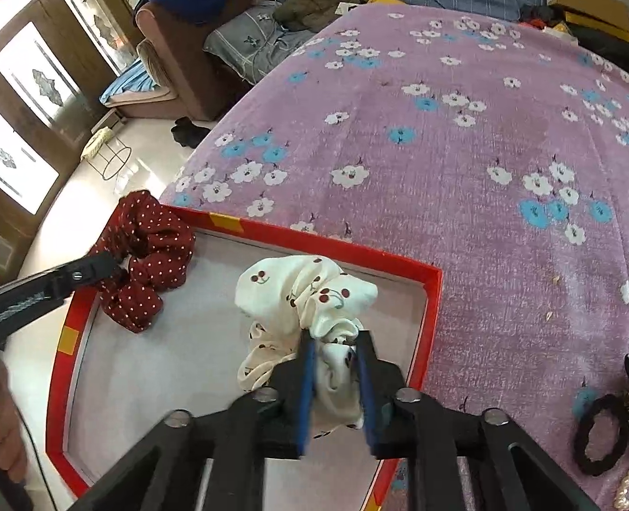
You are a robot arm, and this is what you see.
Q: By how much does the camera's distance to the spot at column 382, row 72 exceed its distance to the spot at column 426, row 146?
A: 2.3 inches
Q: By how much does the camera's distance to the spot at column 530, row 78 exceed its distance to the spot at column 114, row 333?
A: 1.4 inches
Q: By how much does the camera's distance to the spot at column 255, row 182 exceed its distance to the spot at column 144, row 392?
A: 2.6 inches
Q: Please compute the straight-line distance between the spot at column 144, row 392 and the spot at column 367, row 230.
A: 7.7 inches
